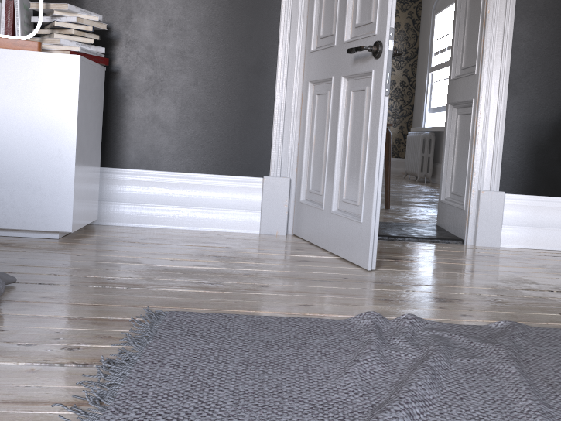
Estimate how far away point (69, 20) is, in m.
3.576
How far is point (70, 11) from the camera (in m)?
3.552
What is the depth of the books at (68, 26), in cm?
358.7
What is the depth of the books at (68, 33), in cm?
359.7
